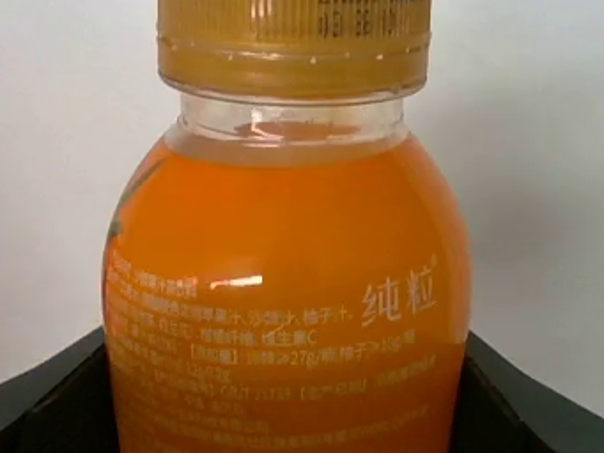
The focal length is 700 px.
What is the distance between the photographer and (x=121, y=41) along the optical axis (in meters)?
0.32

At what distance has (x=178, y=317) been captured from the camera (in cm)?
8.8

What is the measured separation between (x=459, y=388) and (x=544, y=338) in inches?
7.96

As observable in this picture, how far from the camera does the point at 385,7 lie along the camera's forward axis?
86 millimetres

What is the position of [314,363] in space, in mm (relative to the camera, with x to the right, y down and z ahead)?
(2, 17, 86)

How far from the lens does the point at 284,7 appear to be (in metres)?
0.08

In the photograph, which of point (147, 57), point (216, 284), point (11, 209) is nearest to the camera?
point (216, 284)

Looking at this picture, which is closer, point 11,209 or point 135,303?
point 135,303

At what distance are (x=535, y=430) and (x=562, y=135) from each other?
0.21 metres

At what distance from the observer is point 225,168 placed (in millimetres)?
90

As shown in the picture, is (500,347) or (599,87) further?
(500,347)

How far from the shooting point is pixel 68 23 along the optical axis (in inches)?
12.62

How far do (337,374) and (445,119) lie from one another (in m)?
0.21

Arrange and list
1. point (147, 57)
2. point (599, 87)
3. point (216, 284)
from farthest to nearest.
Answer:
point (147, 57)
point (599, 87)
point (216, 284)

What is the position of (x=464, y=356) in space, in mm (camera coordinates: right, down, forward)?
(27, 21, 112)

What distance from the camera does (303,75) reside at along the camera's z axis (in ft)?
0.28

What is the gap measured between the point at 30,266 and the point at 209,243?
296 millimetres

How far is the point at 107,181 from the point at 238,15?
0.858ft

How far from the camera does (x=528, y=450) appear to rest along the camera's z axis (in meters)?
0.08

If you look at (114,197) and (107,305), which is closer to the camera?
(107,305)

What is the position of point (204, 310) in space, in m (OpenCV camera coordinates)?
(-0.012, 0.010, 0.086)

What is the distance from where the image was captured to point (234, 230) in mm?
86
